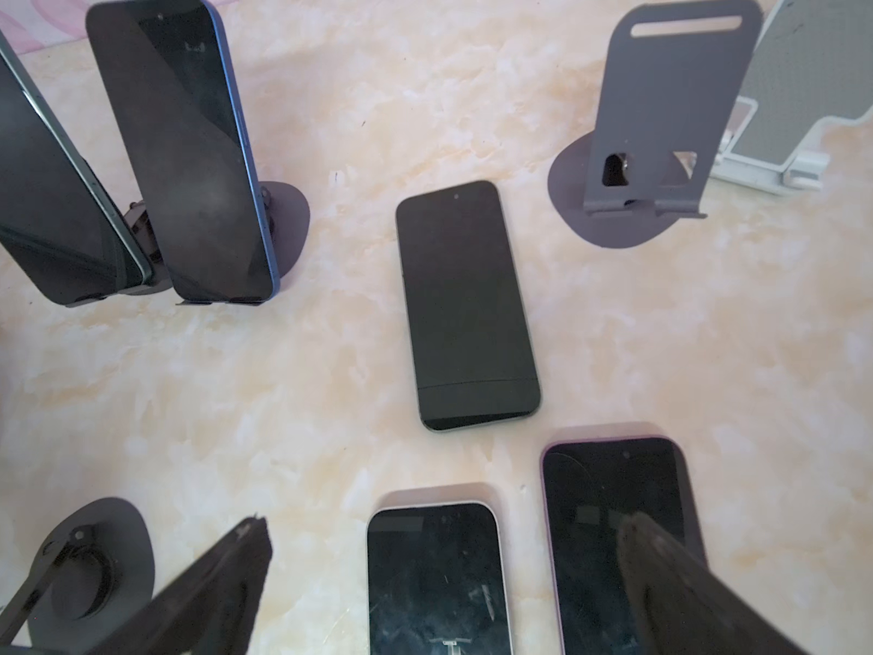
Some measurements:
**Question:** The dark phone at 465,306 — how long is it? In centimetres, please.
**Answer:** 14.5 centimetres

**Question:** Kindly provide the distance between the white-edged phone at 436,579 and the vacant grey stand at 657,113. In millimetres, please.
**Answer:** 237 millimetres

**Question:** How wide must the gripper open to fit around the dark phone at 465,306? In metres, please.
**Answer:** 0.070 metres

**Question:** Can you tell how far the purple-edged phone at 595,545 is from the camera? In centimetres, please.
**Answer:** 17.9 centimetres

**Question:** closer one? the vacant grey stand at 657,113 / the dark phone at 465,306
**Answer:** The vacant grey stand

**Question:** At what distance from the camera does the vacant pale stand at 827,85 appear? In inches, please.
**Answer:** 7.2 inches

